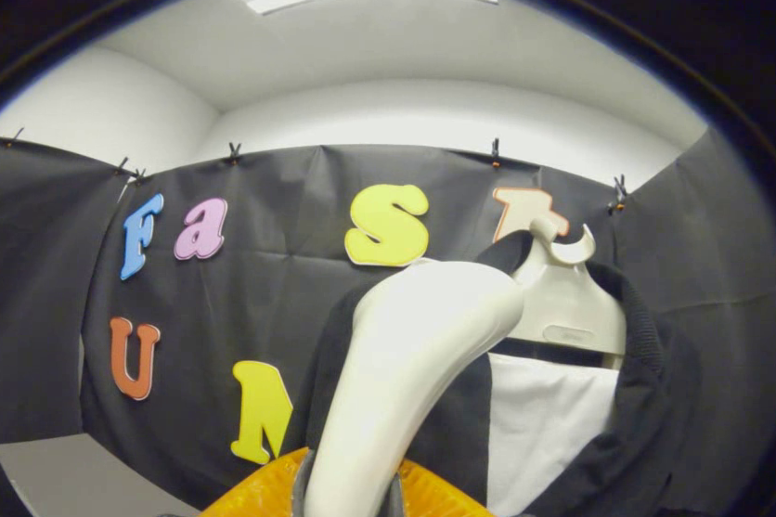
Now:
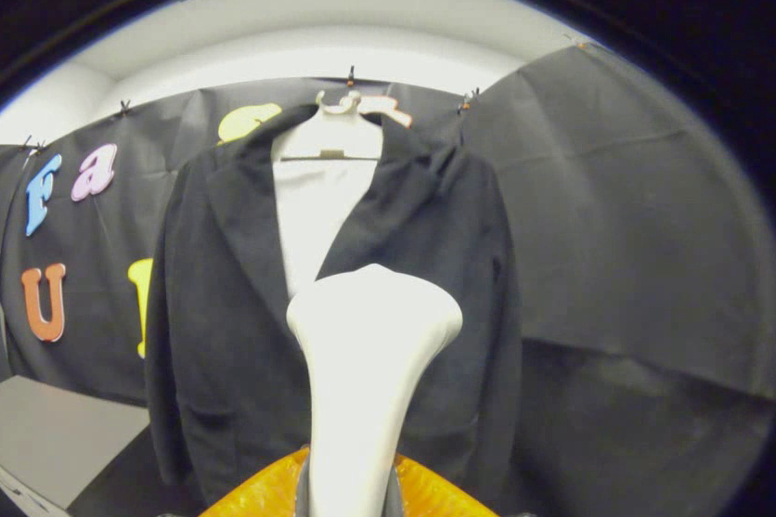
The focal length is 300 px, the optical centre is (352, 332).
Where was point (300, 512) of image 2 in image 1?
on the gripper
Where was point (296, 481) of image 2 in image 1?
on the gripper
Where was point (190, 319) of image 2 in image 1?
out of view
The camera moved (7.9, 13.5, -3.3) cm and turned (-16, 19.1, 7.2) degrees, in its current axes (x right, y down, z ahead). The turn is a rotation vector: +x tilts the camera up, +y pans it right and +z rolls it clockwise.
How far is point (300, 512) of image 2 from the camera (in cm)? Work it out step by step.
Match in image 1: it moves with the camera, so can't triangulate
Depth ≈ 8.4 cm
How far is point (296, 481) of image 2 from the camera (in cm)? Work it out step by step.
Match in image 1: it moves with the camera, so can't triangulate
Depth ≈ 10.7 cm
